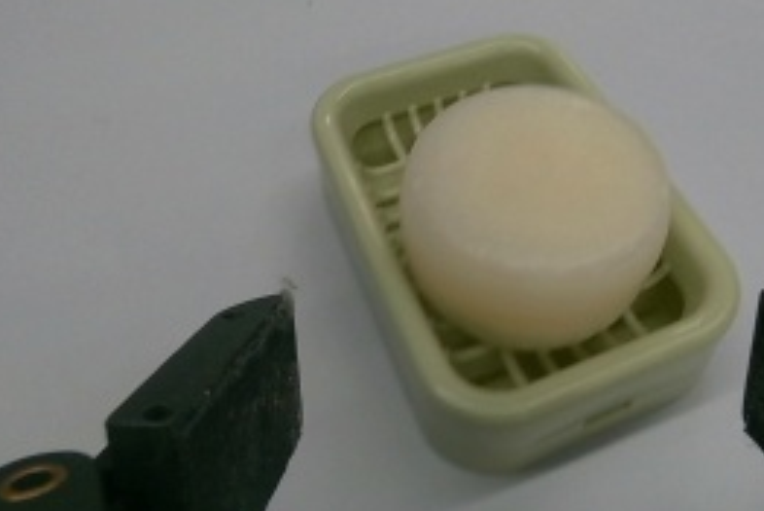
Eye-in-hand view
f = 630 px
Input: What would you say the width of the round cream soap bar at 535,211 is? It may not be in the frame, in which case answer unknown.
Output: About 6.4 cm.
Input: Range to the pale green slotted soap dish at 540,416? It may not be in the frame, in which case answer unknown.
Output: About 14.4 cm.
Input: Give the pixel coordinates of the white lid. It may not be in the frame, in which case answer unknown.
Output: unknown
